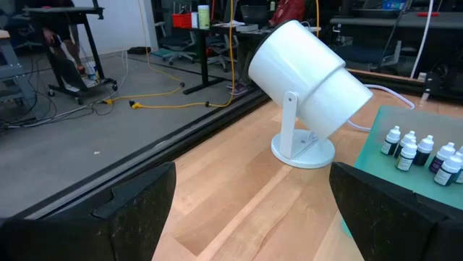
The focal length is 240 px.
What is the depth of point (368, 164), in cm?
36.3
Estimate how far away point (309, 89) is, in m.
0.297
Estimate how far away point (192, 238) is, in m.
0.257
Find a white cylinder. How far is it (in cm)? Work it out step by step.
Position in the image: (294, 65)
Opposite edges: (263, 41), (349, 116)
Size in the image = sqrt((349 - 263)**2 + (116 - 41)**2) = 114 px
True size ~ 14.7 cm
Depth = focal length * true size / size in the image = 240 * 14.7 / 114 = 30.9 cm
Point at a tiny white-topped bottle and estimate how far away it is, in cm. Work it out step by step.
Position in the image: (389, 145)
Opposite edges: (385, 154), (397, 126)
Size in the image = sqrt((397 - 385)**2 + (154 - 126)**2) = 30 px
True size ~ 4.9 cm
Depth = focal length * true size / size in the image = 240 * 4.9 / 30 = 39.2 cm
